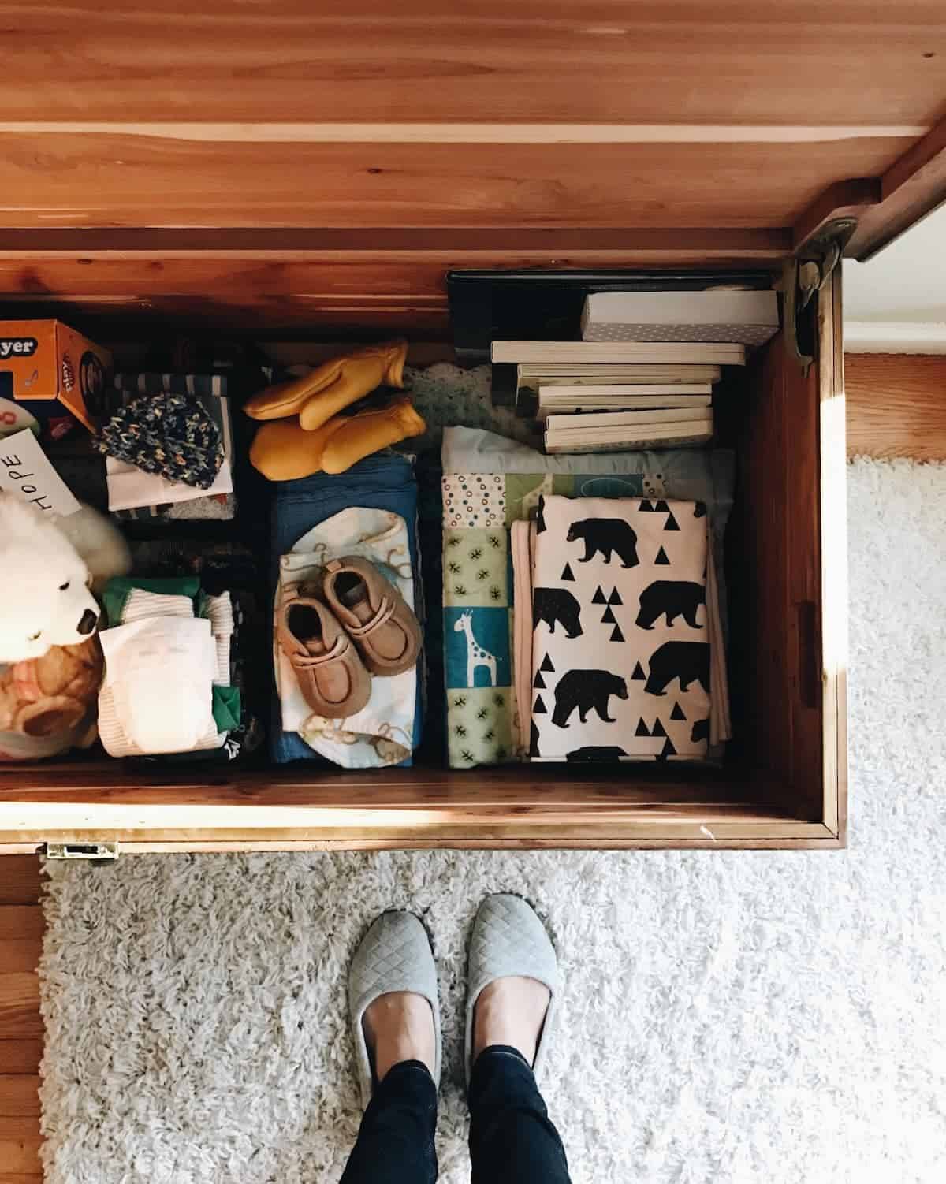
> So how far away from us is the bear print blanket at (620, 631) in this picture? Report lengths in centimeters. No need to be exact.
127 centimeters
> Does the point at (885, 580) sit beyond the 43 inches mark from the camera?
Yes
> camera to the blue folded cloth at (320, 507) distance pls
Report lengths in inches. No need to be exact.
51 inches
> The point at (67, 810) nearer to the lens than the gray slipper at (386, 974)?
Yes
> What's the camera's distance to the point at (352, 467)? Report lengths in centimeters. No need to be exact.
129 centimeters
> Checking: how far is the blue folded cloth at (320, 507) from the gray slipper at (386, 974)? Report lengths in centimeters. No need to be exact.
53 centimeters
